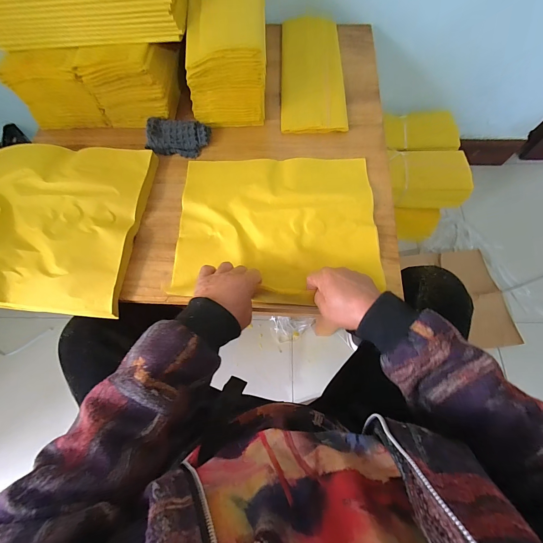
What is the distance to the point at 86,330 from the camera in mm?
431

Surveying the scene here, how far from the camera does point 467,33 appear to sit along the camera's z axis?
90.3 centimetres

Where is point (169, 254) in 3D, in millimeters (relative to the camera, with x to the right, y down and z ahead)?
(-162, -26, 455)

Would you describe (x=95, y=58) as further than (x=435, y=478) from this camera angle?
Yes

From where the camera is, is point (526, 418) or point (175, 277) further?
point (175, 277)

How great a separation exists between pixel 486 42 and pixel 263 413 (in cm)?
121.9

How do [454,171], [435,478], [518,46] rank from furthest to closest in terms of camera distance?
[518,46]
[454,171]
[435,478]

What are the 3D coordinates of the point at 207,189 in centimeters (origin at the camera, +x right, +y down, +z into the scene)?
(-10.9, -13.8, 48.3)

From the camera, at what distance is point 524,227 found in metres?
1.085

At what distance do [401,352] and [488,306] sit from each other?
29.67 inches

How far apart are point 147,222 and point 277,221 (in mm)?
217

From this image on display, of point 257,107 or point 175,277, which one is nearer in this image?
point 175,277

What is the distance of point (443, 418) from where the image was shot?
10.91 inches

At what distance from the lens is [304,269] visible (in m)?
0.428

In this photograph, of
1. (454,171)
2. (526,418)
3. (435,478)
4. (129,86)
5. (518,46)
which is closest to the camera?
(435,478)

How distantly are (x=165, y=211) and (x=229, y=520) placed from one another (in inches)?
16.66

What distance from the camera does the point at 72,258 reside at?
425 mm

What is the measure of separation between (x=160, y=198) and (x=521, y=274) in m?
1.352

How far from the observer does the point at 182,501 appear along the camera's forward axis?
19.8 centimetres

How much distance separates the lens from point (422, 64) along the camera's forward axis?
41.12 inches

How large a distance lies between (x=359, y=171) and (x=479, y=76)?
81.1 cm

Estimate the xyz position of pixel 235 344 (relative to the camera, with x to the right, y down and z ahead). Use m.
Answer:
(-0.107, 0.216, 0.847)

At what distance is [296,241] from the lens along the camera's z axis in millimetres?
445
